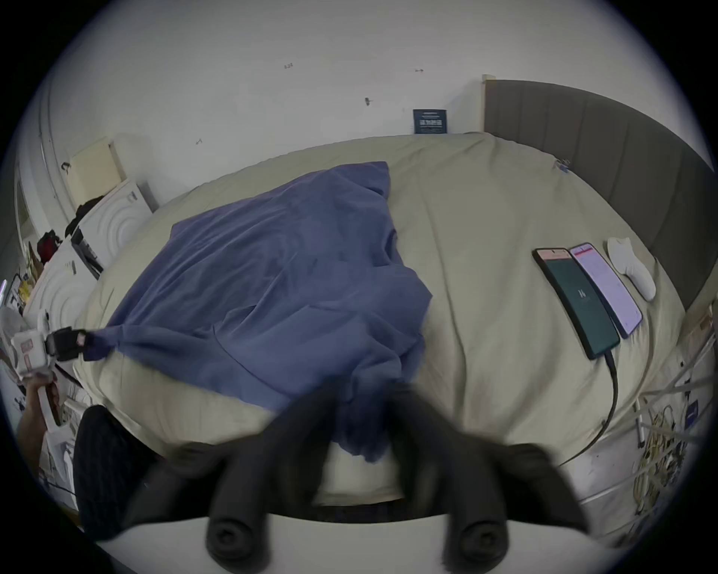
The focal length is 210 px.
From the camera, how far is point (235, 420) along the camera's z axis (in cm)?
15.4

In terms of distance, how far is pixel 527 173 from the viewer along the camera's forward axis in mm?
353

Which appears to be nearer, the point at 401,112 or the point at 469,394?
the point at 469,394

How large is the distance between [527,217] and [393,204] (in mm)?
229

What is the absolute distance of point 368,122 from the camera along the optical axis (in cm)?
85.0

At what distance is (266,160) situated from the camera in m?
0.96

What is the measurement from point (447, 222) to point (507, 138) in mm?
759

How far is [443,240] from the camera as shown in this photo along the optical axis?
26.0cm

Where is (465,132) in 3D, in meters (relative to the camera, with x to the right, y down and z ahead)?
(0.567, -0.826, 0.837)

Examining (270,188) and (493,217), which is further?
(270,188)

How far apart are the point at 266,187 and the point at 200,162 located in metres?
0.95

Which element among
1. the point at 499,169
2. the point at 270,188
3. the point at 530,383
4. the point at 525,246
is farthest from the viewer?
the point at 270,188

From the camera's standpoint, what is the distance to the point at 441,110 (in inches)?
30.38

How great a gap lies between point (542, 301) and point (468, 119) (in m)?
1.14

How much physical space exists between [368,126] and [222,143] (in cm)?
81.6

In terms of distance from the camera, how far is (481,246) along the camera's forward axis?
242mm

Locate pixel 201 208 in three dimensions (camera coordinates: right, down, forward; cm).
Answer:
(-53.8, -26.9, 55.9)

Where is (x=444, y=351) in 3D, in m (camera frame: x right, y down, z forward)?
(0.074, 0.056, 0.171)

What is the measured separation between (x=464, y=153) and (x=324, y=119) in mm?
746

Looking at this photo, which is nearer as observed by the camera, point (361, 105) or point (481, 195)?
point (481, 195)

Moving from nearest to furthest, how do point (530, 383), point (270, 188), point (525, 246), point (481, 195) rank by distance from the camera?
point (530, 383)
point (525, 246)
point (481, 195)
point (270, 188)

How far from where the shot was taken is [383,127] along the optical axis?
86.8 centimetres

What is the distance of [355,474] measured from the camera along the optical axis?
0.12 metres
